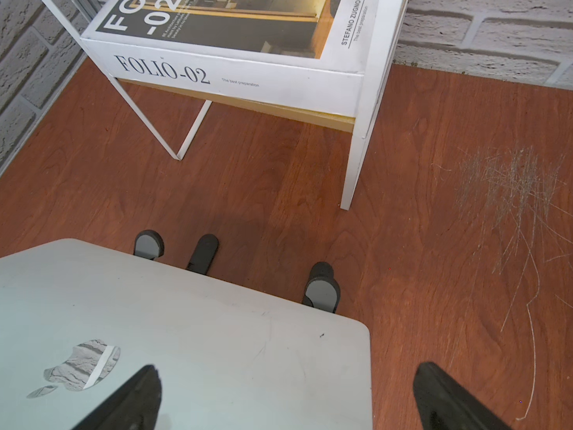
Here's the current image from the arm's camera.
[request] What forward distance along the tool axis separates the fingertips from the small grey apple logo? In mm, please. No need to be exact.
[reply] 37 mm.
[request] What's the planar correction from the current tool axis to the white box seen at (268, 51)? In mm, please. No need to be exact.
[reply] Left 22 mm, up 115 mm.
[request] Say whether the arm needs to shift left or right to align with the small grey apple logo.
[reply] Left.
